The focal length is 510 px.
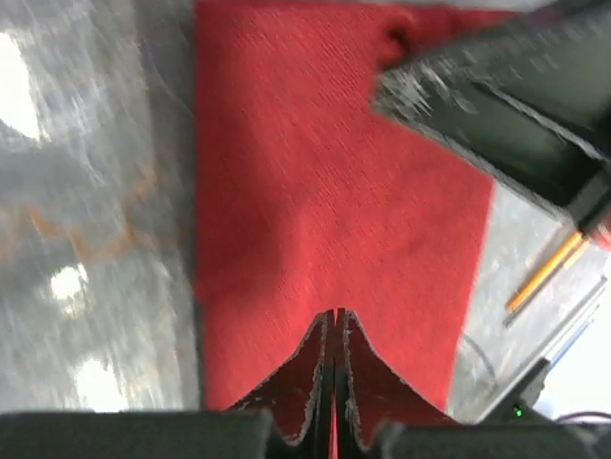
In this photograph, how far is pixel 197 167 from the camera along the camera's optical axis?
151mm

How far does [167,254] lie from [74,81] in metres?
0.055

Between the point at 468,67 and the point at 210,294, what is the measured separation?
109 mm

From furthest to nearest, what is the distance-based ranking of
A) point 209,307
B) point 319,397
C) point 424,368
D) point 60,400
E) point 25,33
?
point 424,368 > point 209,307 > point 60,400 > point 25,33 > point 319,397

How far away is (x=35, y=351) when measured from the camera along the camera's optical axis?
13.8cm

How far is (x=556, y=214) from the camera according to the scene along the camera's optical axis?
0.538 ft

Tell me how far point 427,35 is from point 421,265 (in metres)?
0.100

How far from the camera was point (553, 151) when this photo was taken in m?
0.163

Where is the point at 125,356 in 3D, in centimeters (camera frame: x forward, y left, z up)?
(15.9, 5.5, -3.9)

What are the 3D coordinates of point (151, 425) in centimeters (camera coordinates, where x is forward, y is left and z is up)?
(3.5, 1.0, -1.3)

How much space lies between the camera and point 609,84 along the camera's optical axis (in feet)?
0.479

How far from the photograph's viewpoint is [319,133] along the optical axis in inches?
6.41

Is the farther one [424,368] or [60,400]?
[424,368]

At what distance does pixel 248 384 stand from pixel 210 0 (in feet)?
0.415

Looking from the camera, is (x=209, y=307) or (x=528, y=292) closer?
(x=209, y=307)

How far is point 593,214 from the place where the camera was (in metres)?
0.155

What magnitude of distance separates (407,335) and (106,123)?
177 mm

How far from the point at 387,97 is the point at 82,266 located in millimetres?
107

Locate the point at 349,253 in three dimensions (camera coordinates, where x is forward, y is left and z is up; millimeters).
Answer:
(198, -17, -10)

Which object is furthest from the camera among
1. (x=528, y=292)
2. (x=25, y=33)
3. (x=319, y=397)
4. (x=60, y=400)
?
(x=528, y=292)

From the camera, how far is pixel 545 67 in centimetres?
14.9

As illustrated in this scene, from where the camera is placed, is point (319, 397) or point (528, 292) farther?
point (528, 292)

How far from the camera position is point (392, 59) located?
0.173m
